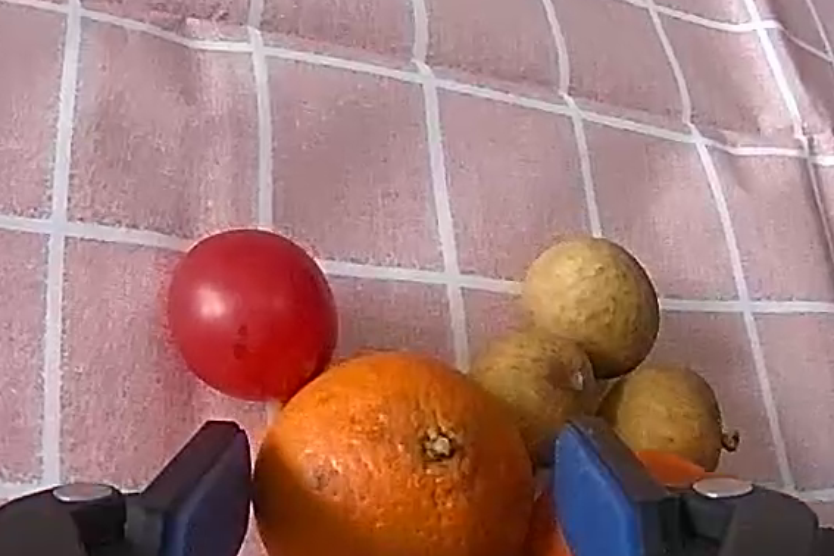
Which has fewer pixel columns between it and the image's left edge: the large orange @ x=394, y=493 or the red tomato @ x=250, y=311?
The red tomato
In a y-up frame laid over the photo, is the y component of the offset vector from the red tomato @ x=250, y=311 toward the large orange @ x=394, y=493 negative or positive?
Negative
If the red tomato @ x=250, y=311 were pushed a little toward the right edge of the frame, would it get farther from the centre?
No
